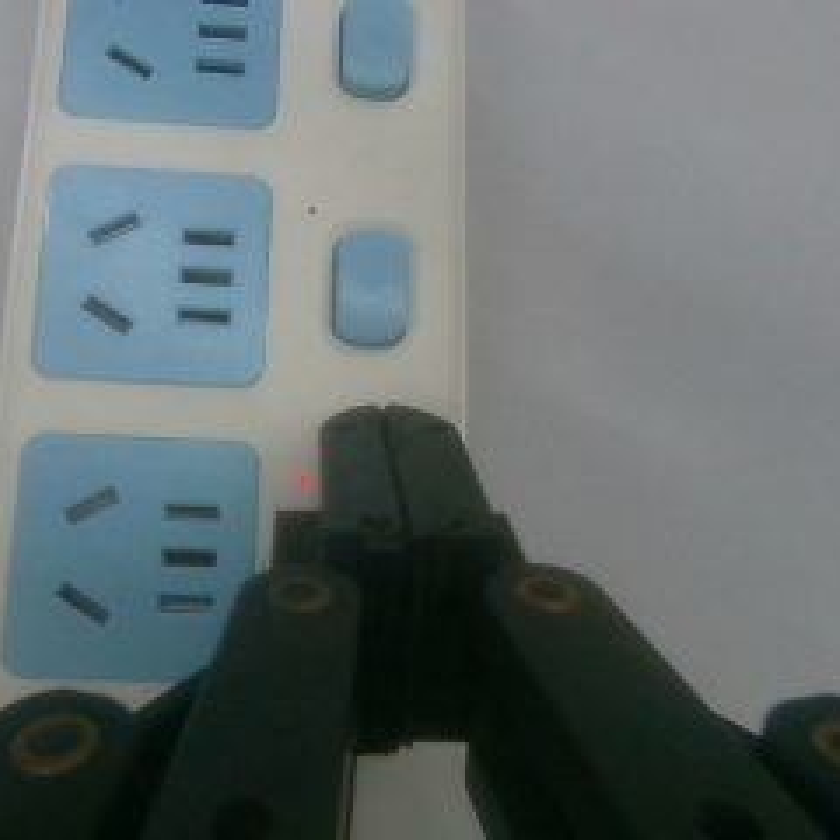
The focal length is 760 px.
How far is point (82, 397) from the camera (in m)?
0.111
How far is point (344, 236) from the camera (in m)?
0.118
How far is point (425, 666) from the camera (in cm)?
8.1
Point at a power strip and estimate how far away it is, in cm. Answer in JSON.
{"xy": [236, 299], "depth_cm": 11.6}
